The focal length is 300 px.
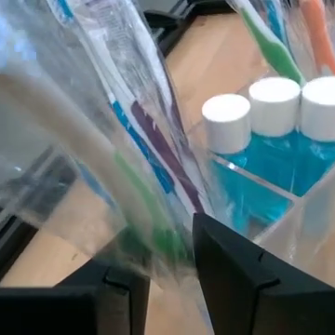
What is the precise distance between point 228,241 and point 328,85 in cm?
9.3

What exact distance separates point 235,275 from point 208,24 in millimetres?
442

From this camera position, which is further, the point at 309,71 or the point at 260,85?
the point at 309,71

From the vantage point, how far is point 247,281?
0.210ft

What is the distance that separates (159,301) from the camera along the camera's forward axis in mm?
178

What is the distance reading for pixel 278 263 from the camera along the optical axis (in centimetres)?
7.0

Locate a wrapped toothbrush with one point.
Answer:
[140, 177]

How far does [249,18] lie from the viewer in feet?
0.485

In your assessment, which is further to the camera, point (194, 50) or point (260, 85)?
point (194, 50)

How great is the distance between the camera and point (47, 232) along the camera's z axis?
22.2cm

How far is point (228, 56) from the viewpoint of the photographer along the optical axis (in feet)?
1.200

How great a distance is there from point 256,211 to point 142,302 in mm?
93

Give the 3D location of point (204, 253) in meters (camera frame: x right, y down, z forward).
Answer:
(0.011, 0.026, 0.092)

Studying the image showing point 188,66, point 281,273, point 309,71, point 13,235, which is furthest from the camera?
point 188,66

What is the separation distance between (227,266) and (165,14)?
0.429m

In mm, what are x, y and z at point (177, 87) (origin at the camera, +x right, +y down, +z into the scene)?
(11, -91, 344)

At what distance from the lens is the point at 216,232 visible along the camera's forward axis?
0.289 ft

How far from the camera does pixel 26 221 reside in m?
0.222
